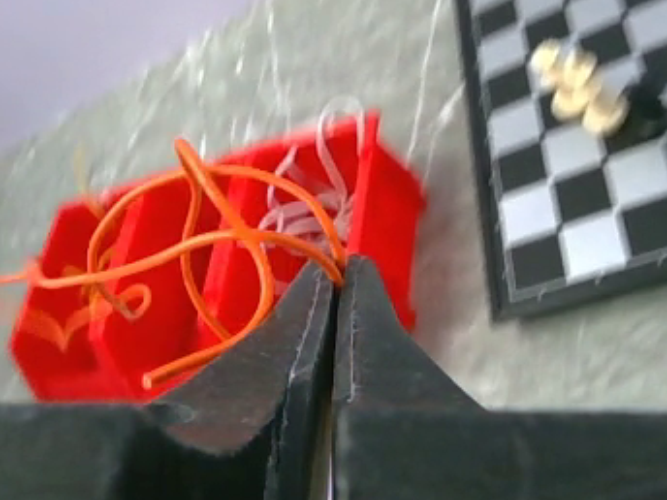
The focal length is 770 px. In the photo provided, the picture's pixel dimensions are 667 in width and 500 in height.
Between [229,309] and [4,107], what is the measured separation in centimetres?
64.8

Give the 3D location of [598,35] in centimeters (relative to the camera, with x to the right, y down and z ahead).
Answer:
(18.1, -14.6, 50.2)

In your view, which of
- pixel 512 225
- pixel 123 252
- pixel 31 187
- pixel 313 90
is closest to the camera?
pixel 512 225

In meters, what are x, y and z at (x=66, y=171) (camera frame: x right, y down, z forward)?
(-0.321, -0.096, 0.926)

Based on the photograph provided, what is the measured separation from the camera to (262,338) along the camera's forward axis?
10.3 centimetres

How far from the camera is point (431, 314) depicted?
51.5cm

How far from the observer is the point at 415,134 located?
0.595 metres

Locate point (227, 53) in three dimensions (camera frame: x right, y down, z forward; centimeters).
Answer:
(-11.5, -21.5, 82.4)

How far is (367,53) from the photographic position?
0.677 m

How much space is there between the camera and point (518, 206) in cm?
48.3

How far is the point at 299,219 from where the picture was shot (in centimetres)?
56.8

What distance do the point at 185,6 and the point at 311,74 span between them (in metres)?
0.233

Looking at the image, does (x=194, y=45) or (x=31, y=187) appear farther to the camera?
(x=31, y=187)

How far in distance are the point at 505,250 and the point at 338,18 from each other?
0.354m

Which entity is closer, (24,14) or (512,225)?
(512,225)

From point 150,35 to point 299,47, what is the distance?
0.791 feet

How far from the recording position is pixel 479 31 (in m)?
0.573

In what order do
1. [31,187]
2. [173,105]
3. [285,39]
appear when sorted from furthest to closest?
[31,187] → [173,105] → [285,39]

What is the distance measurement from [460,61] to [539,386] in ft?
0.915

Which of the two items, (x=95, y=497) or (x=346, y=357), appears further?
(x=346, y=357)

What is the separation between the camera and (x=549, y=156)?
484mm

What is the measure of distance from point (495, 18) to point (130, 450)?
0.581 metres

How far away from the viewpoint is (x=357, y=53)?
2.254 ft
